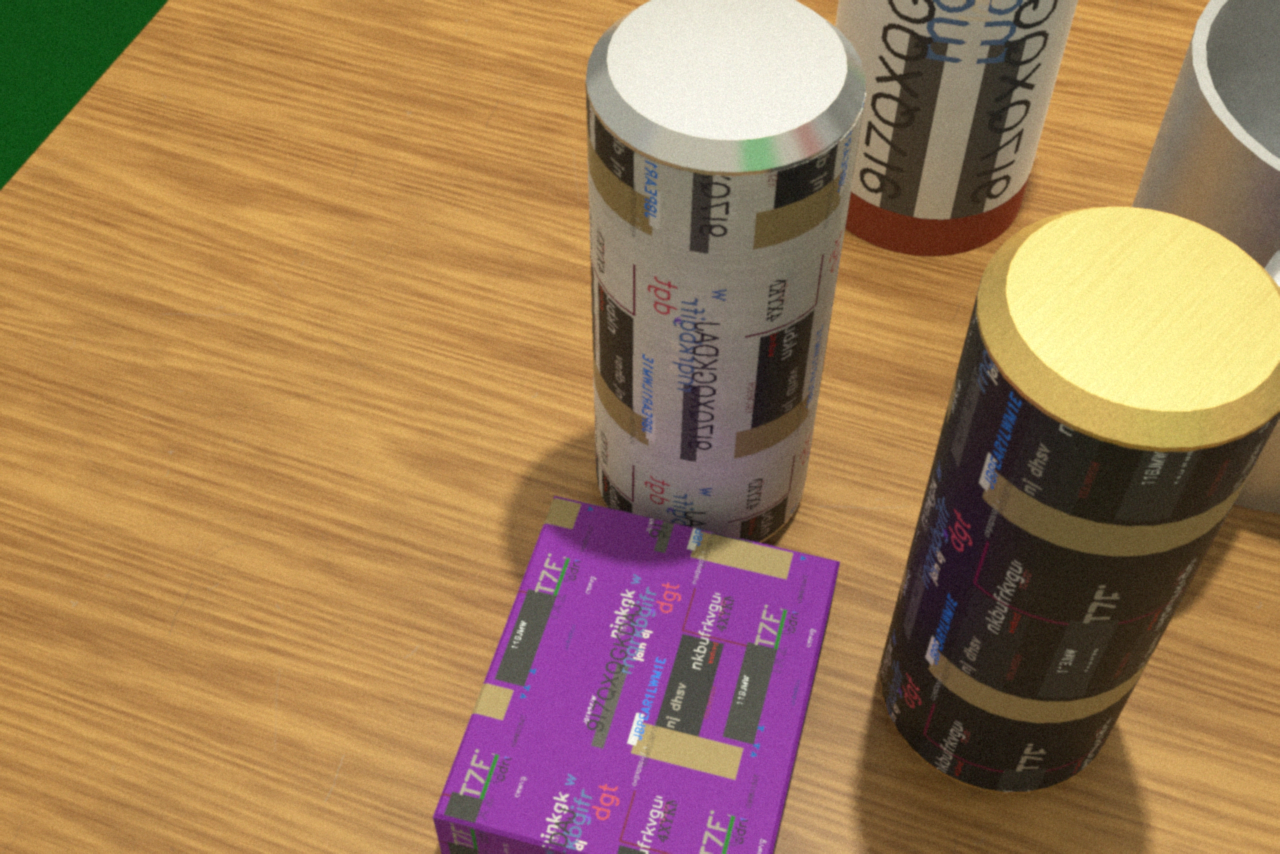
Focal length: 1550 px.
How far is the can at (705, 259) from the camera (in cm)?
31.7
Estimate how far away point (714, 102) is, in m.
0.283
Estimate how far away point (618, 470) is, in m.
0.366
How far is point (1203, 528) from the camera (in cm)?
26.5
